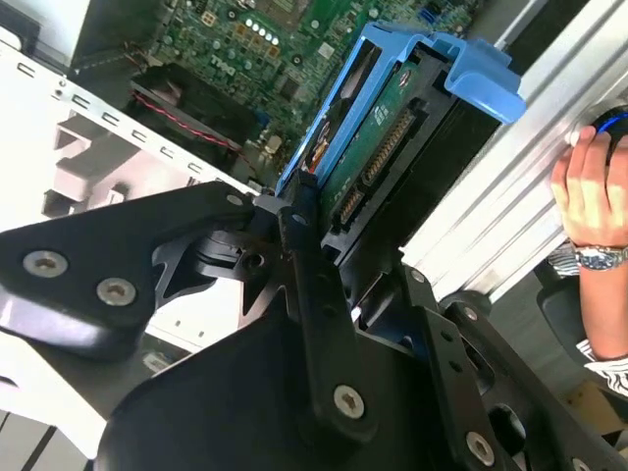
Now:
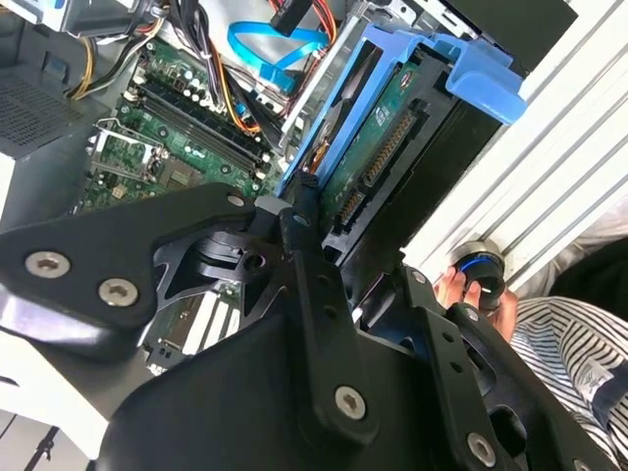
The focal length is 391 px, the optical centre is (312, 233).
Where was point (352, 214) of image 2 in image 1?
moved
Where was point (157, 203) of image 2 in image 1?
on the gripper
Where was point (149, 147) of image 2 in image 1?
out of view
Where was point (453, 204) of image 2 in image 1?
[598, 46]
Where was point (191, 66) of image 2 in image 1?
out of view
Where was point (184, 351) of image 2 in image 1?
hidden
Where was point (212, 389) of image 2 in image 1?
on the gripper
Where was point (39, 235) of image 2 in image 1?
on the gripper
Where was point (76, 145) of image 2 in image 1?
out of view
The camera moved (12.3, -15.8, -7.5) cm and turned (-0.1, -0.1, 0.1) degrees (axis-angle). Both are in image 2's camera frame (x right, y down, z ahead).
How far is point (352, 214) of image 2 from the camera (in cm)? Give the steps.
In image 1: it moved, so can't triangulate
Depth by eye ≈ 12.9 cm
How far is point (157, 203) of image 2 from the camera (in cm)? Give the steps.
In image 1: it moves with the camera, so can't triangulate
Depth by eye ≈ 9.3 cm
